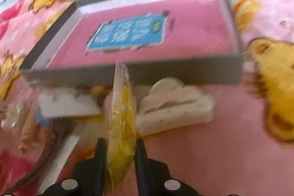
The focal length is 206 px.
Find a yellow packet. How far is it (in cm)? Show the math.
Pixel: (121, 128)
Edge pixels: (107, 133), (137, 134)
Apparent size = √((137 − 107)² + (134 − 133)²) = 30 px
Physical size ≈ 1.7 cm
Depth = focal length × physical size ÷ apparent size = 206 × 1.7 ÷ 30 = 11.7 cm
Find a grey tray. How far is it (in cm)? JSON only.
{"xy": [188, 72], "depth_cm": 20.4}
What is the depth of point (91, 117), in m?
0.233
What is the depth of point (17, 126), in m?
0.242
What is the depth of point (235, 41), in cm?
20.4
